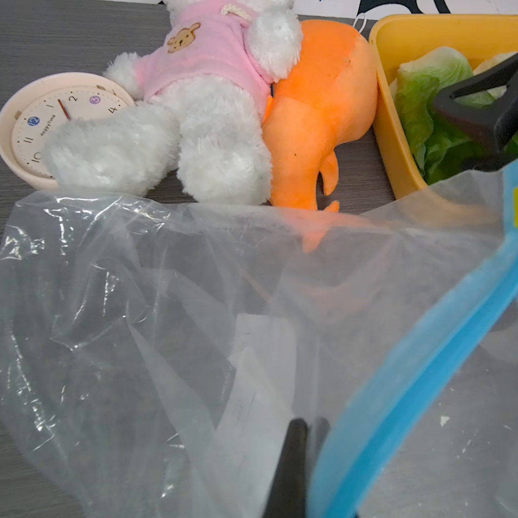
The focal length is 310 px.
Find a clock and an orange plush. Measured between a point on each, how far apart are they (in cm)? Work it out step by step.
Clock: pixel (67, 96), depth ~ 30.6 cm
Orange plush: pixel (323, 105), depth ~ 28.8 cm
Offset in the image plane ~ 25.6 cm
Depth offset = 30.6 - 28.8 = 1.8 cm
Distance = sqrt(offset in the image plane**2 + depth offset**2) = sqrt(25.6**2 + 1.8**2) = 25.7 cm
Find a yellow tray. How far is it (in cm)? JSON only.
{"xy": [405, 37], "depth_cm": 37.3}
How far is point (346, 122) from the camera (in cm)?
30.6
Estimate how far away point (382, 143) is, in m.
0.349
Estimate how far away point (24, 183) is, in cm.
30.3
